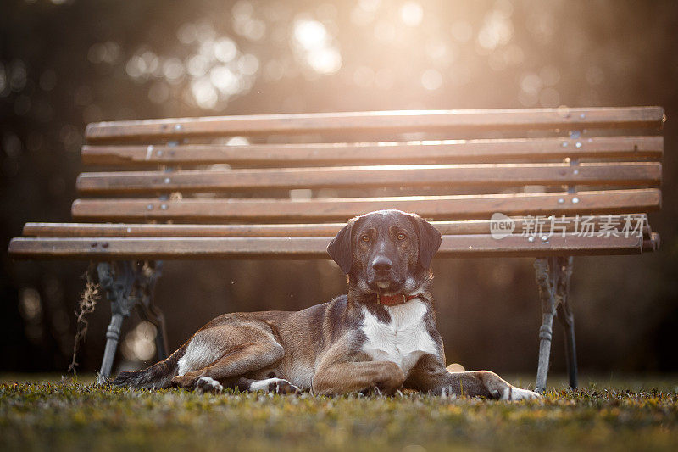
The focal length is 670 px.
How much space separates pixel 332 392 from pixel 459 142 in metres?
3.14

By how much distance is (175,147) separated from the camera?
7.16 metres

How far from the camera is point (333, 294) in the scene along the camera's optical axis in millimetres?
16516

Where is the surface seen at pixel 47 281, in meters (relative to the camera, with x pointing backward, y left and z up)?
(-17.72, 7.65, -1.47)

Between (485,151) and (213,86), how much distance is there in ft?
41.4

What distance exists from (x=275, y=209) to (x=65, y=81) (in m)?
13.4

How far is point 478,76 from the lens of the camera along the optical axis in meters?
16.4

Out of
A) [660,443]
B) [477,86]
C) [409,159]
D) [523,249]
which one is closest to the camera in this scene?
[660,443]

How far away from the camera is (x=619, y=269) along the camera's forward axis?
51.1 feet

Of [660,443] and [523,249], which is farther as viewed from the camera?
[523,249]

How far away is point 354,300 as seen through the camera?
5348 millimetres

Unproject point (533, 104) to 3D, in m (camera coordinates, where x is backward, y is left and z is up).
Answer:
(-16.34, -4.71, 2.94)

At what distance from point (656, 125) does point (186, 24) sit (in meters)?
14.4

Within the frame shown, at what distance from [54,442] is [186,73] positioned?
1637 cm

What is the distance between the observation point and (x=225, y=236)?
6.39 m

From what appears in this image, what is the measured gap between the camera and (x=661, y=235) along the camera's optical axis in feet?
51.6

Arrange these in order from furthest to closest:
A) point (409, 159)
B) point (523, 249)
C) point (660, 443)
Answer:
1. point (409, 159)
2. point (523, 249)
3. point (660, 443)

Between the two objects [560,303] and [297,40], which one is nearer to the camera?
[560,303]

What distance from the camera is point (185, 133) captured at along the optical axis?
723cm

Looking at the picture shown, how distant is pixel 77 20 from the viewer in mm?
17453

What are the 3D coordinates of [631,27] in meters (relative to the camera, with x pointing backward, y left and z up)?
(-14.98, -6.51, 4.41)

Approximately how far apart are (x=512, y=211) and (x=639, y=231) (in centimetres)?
111

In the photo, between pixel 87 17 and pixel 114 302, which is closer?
pixel 114 302
